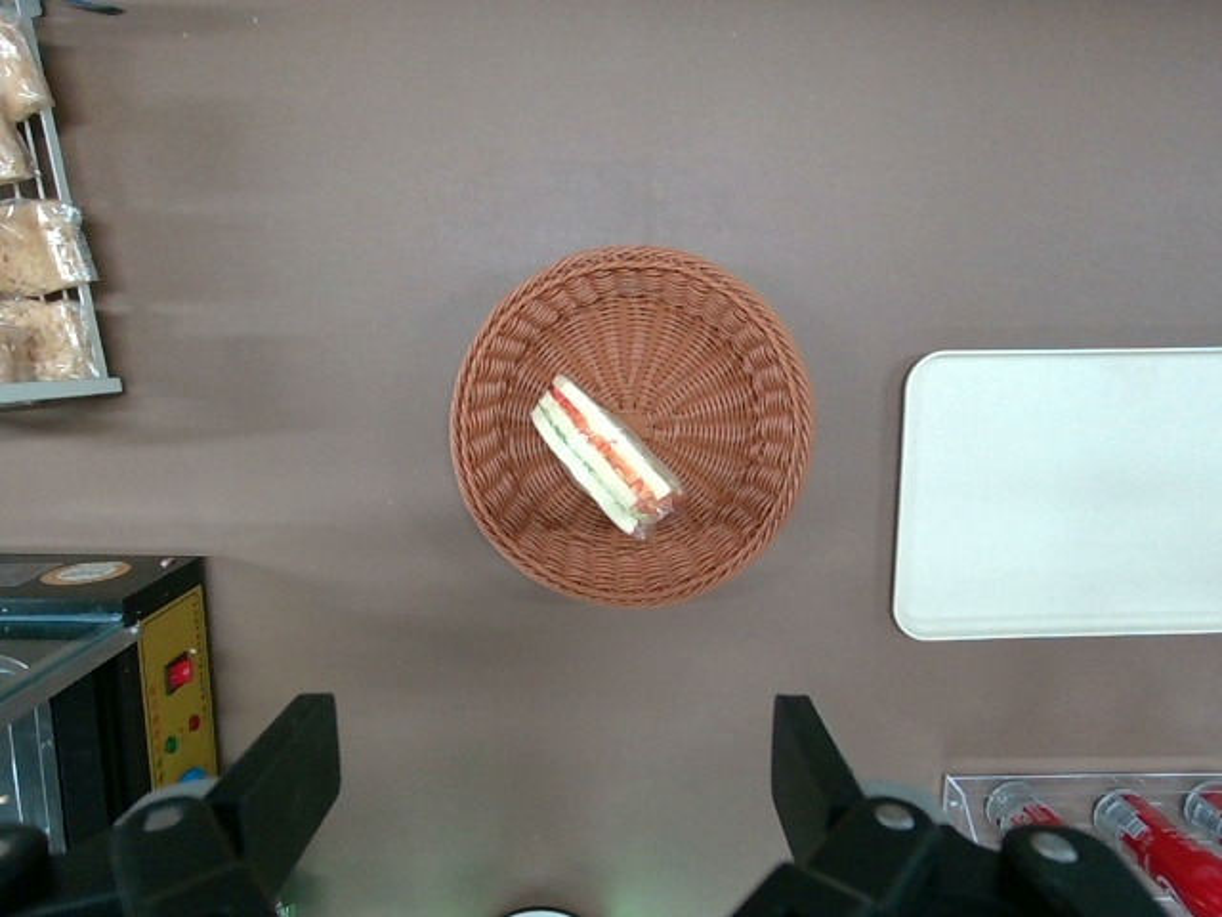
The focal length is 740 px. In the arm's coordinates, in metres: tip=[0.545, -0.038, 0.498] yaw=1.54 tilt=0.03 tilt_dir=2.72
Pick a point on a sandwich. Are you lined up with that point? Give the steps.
Sandwich: at (604, 461)
Spot straight below the gripper: (591, 463)
Offset right in the image: about 0.010 m
Offset up in the image: about 0.001 m
Image right, in the arm's axes = (cos(yaw), sin(yaw)) = (cos(1.54), sin(1.54)) = (0.031, 1.000)
Image up, in the arm's axes = (-sin(yaw), cos(yaw)) = (-1.000, 0.031)
Move = offset right * image right + offset up * image up = 0.010 * (0.031, 1.000) + 0.001 * (-1.000, 0.031) = (-0.001, 0.010) m
New position = tip + move = (0.545, -0.038) + (-0.001, 0.010) = (0.544, -0.028) m
Distance to move = sqrt((-0.001)^2 + 0.010^2) = 0.010 m
Lined up (within 0.02 m)? 0.010 < 0.02, so yes
